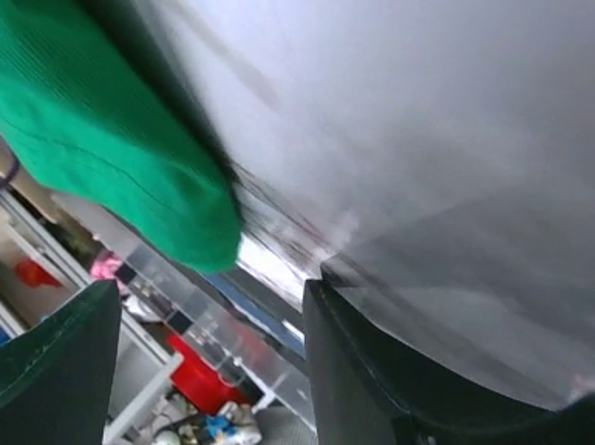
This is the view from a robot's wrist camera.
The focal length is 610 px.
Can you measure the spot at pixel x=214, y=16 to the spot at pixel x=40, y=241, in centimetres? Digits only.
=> 270.4
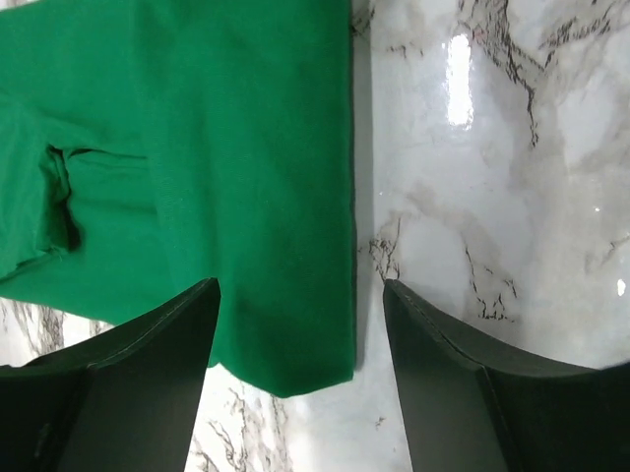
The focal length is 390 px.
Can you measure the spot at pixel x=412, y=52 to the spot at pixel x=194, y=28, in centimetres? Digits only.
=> 8.3
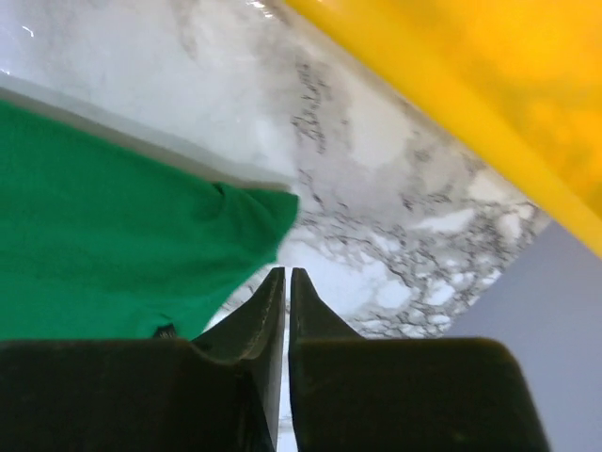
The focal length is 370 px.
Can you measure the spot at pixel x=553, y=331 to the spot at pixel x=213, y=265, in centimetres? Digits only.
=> 26.0
